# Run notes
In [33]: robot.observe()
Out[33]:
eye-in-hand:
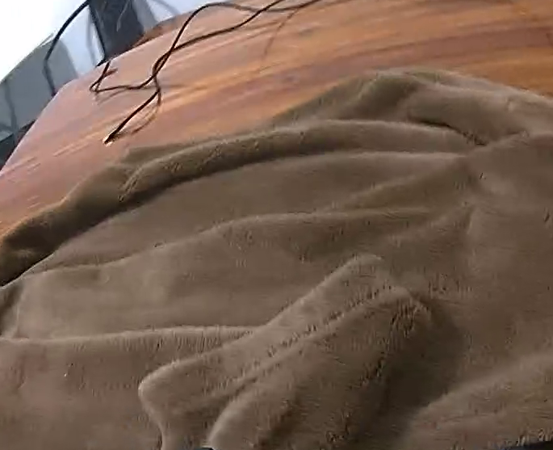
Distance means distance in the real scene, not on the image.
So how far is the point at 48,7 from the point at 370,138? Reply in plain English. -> The straight-line distance between the point at 48,7 and the point at 370,138 is 253.7 cm.
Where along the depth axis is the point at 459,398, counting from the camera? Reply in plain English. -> The distance between the camera and the point at 459,398 comes out to 17.1 cm.
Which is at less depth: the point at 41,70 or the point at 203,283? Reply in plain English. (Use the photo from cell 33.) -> Of the point at 41,70 and the point at 203,283, the one in front from the camera's view is the point at 203,283.
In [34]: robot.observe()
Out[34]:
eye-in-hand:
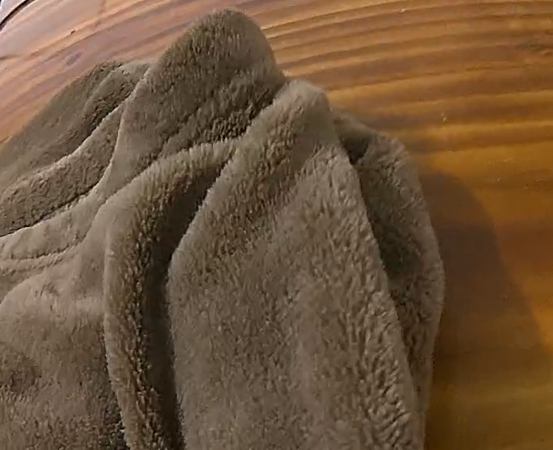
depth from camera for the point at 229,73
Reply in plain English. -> In this image, the depth of the point at 229,73 is roughly 13.5 cm.
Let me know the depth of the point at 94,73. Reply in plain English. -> The distance from the camera to the point at 94,73 is 22.4 cm.
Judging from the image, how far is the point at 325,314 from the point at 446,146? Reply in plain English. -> The segment joining the point at 325,314 and the point at 446,146 has a length of 10.0 cm.
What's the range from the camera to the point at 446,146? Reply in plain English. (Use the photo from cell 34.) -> Seen from the camera, the point at 446,146 lies at a depth of 16.4 cm.
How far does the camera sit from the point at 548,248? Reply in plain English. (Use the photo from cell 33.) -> The camera depth at the point at 548,248 is 18.8 cm.
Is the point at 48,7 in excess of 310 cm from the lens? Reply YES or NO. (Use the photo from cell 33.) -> NO.
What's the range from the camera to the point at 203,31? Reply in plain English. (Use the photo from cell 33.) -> Relative to the camera, the point at 203,31 sits at a depth of 68.9 cm.
